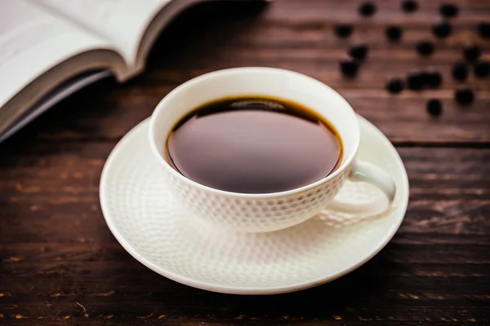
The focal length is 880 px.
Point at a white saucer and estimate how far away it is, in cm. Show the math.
Pixel: (242, 251)
Opposite edges: (104, 217), (394, 234)
Apparent size = √((394 - 104)² + (234 - 217)²) = 290 px
True size ≈ 13.7 cm
Distance = focal length · true size / apparent size = 880 · 13.7 / 290 = 41.6 cm
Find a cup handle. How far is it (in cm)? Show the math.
Pixel: (373, 179)
Opposite edges: (340, 211), (386, 173)
Apparent size = √((386 - 340)² + (211 - 173)²) = 60 px
True size ≈ 2.8 cm
Distance = focal length · true size / apparent size = 880 · 2.8 / 60 = 41.1 cm
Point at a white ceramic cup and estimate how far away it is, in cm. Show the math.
Pixel: (269, 202)
Opposite edges: (151, 126), (391, 178)
Apparent size = √((391 - 151)² + (178 - 126)²) = 246 px
True size ≈ 11.6 cm
Distance = focal length · true size / apparent size = 880 · 11.6 / 246 = 41.5 cm
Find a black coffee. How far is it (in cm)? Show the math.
Pixel: (253, 146)
Opposite edges: (167, 144), (341, 147)
Apparent size = √((341 - 167)² + (147 - 144)²) = 174 px
True size ≈ 9.0 cm
Distance = focal length · true size / apparent size = 880 · 9.0 / 174 = 45.5 cm
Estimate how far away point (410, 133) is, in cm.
51.7
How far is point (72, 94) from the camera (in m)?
0.544
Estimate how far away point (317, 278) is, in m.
0.385
